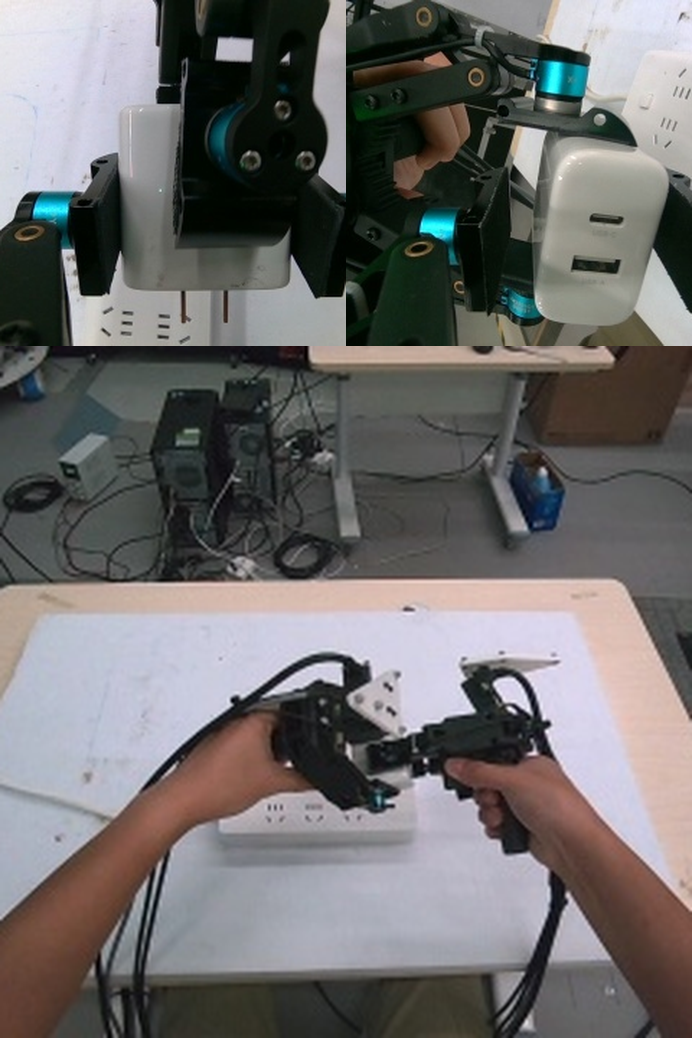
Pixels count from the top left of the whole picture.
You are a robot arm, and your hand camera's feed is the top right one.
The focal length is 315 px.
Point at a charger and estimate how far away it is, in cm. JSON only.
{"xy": [597, 231], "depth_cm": 6.2}
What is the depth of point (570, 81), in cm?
7.1
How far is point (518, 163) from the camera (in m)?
0.576
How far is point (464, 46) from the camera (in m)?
0.082
